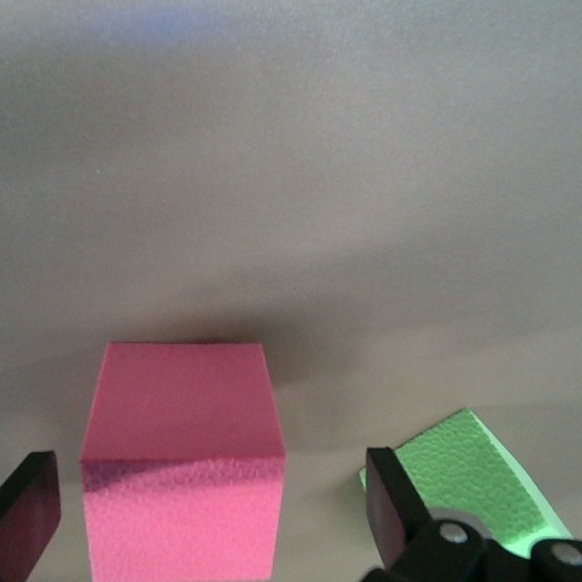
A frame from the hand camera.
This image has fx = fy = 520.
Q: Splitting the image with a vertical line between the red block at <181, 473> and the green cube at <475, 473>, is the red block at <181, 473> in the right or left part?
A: Left.
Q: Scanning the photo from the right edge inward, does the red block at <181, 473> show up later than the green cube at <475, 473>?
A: Yes.
